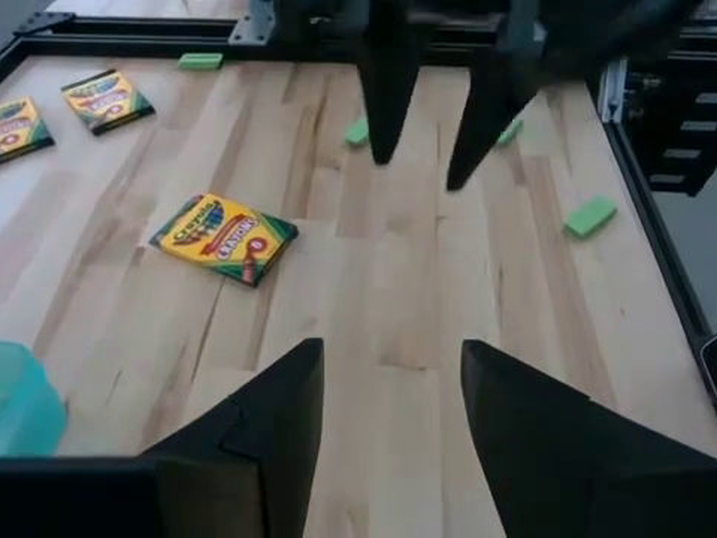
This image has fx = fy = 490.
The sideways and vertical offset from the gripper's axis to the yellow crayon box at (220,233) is 12 cm to the left and 6 cm down.
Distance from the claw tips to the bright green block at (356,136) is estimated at 43 cm.
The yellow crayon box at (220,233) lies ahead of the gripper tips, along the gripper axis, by 31 cm.
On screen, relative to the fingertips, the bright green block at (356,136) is higher.
